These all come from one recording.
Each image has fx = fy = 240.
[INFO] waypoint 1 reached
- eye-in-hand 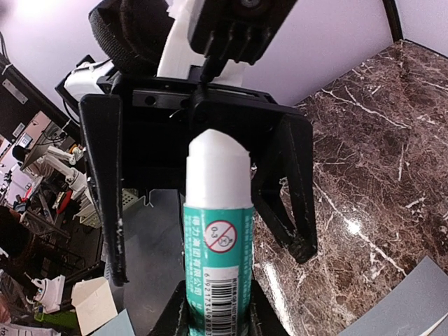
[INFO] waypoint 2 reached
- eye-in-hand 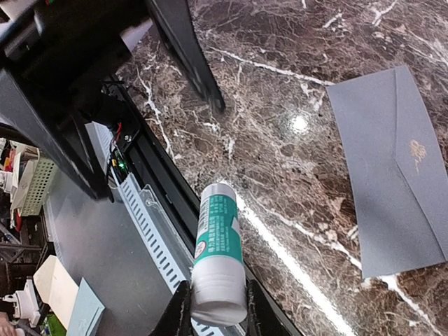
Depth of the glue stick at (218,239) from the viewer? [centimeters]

10.8

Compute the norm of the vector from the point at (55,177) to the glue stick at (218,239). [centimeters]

75.9

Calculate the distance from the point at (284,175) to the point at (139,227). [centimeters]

25.5

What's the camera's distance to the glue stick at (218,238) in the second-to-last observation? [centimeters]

6.9

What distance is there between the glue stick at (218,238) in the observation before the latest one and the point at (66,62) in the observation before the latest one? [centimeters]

65.4

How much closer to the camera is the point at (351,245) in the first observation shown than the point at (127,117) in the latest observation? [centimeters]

12.0

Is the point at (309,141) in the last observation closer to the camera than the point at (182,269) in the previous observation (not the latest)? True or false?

true

